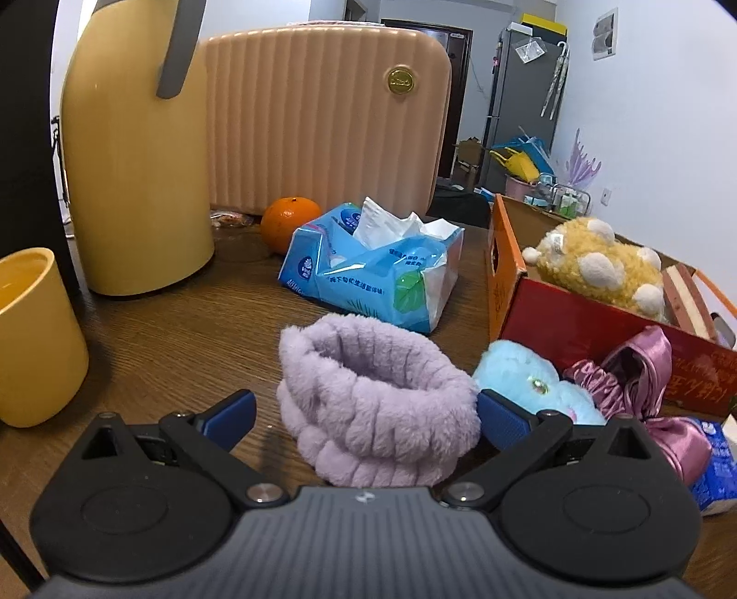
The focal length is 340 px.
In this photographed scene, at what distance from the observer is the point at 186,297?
0.254m

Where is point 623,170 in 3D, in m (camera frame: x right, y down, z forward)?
(1.238, -0.660, 1.222)

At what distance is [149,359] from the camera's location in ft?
0.633

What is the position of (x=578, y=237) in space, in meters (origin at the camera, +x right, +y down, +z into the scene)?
(0.126, -0.041, 0.174)

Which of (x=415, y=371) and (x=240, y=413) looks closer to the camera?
(x=240, y=413)

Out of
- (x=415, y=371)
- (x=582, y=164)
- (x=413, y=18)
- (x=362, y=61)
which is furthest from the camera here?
(x=413, y=18)

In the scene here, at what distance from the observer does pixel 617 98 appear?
1225mm

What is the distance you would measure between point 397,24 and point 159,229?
4.689 meters

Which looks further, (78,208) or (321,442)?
(78,208)

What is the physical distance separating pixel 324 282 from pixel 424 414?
0.145 m

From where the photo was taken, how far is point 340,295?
9.63 inches

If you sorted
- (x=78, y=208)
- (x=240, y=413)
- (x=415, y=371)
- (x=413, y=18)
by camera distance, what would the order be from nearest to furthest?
(x=240, y=413) → (x=415, y=371) → (x=78, y=208) → (x=413, y=18)

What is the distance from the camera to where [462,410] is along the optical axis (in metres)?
0.127

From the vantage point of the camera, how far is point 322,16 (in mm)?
1998

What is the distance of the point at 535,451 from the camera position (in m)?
0.072

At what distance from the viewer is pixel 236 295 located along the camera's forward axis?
0.264 metres

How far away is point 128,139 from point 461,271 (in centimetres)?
32.1

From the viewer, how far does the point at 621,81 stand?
114.5 centimetres

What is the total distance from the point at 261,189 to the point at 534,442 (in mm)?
371

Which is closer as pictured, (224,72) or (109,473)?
(109,473)

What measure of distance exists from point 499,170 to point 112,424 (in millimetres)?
2940

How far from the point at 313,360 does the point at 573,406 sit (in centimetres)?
13.0

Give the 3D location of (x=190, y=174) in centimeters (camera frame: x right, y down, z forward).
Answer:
(-14.2, -10.7, 23.8)
